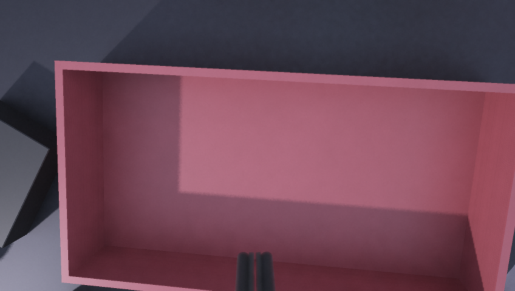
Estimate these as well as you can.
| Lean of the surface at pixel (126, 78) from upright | 90° |
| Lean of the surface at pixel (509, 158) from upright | 0° |
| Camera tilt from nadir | 11° |
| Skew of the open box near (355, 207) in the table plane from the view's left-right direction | 3° |
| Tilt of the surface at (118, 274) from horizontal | 90° |
